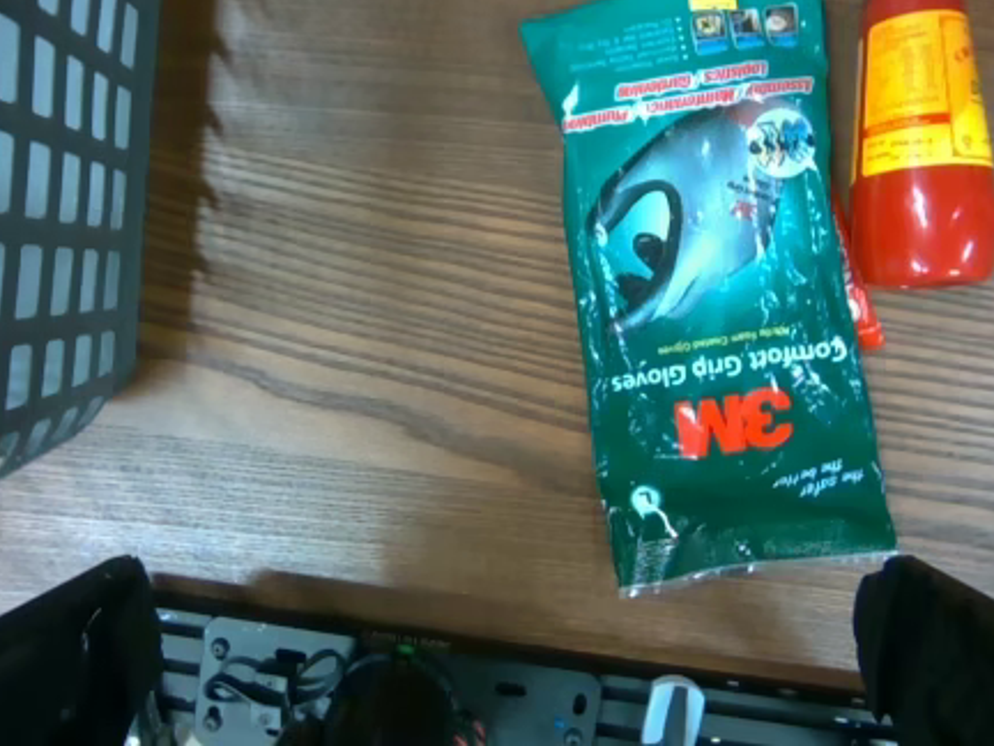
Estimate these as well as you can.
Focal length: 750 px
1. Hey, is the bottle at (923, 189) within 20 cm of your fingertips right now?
No.
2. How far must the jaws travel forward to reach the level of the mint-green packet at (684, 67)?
It's 288 mm.
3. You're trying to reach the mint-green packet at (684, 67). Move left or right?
Going by the photo, right.
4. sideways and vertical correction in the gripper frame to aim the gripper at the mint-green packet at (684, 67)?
Go 75 mm to the right and 31 mm up.
